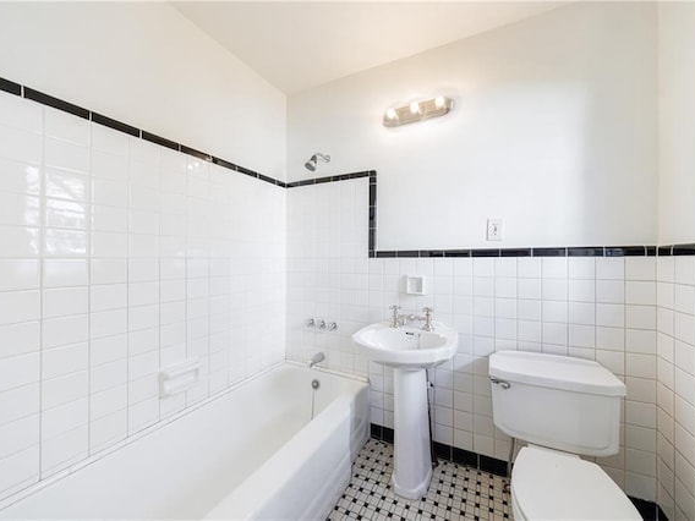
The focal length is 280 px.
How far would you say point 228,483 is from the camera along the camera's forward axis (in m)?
1.47

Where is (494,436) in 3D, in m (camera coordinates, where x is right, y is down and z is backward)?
(0.82, 0.96, -1.49)

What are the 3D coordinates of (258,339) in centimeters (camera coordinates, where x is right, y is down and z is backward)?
(-61, 54, -195)

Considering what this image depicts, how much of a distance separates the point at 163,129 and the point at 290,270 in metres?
1.14

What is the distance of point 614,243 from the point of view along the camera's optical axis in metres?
1.25

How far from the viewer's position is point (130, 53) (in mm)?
1307

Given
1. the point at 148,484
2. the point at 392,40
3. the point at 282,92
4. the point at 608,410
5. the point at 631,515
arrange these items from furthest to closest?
the point at 282,92, the point at 392,40, the point at 148,484, the point at 608,410, the point at 631,515

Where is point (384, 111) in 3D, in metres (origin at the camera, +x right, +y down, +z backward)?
(0.25, -0.97, -1.80)

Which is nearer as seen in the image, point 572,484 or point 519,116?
point 572,484

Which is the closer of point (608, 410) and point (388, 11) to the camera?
point (608, 410)

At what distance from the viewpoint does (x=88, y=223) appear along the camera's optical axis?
3.84ft

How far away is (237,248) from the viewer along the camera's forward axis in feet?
5.94

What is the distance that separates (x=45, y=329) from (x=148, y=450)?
2.27ft

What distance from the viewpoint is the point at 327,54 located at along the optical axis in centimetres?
174

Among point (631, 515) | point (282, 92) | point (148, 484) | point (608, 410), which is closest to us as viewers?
point (631, 515)

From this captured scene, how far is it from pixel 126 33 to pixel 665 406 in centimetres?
290

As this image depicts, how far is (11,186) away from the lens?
1.00 meters

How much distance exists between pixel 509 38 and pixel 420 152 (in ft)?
2.38

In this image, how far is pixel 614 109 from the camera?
4.10ft

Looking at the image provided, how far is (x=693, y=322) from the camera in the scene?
3.29ft

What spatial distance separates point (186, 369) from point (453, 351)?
1.36 meters

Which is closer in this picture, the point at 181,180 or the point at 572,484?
the point at 572,484

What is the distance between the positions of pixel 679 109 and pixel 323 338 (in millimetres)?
2141
